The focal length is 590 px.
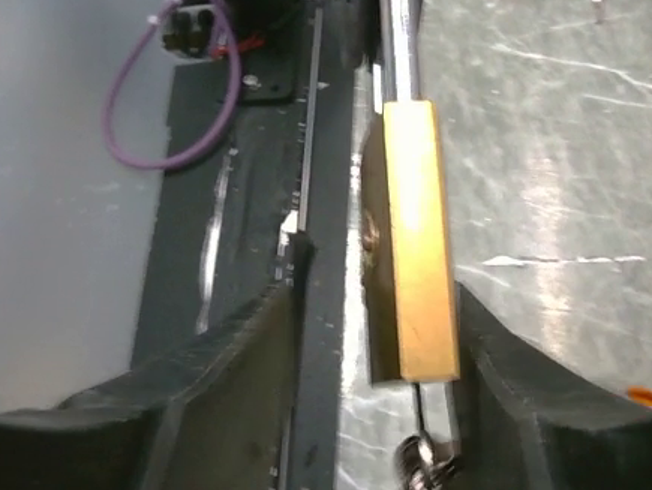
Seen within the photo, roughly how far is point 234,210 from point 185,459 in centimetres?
41.1

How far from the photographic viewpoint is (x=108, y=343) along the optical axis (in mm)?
460

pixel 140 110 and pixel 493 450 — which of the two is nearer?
pixel 493 450

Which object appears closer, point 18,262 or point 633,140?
point 633,140

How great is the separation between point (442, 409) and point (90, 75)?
441mm

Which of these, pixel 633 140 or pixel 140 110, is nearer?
pixel 633 140

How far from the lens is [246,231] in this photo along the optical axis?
1.543 feet

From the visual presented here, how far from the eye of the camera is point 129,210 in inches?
19.76

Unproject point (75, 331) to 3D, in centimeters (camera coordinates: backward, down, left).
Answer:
(-47.0, 6.6, 18.9)

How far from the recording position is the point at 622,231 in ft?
1.324

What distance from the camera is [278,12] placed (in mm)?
522

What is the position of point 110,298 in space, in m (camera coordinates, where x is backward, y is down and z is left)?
(-0.474, 0.041, 0.165)

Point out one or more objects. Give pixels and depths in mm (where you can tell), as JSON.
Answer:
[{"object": "brass padlock", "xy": [414, 242], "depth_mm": 92}, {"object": "small key", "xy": [421, 474]}]

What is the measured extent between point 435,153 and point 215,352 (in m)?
0.049

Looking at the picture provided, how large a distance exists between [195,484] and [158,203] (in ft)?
1.444

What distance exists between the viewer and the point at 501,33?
19.29 inches

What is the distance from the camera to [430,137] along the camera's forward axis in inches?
3.82

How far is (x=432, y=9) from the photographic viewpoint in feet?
1.696
